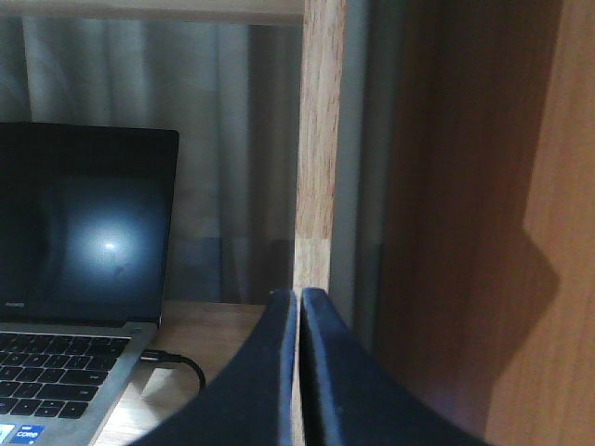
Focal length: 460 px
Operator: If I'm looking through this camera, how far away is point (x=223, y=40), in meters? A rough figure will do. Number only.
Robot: 0.58
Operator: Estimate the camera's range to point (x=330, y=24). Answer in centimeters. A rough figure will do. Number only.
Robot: 21
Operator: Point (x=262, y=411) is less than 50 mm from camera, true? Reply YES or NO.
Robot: NO
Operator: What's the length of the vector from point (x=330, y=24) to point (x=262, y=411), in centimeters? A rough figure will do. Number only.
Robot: 18
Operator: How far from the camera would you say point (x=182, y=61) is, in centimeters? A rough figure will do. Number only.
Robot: 59
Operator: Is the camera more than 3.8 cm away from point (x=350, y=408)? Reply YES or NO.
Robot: YES
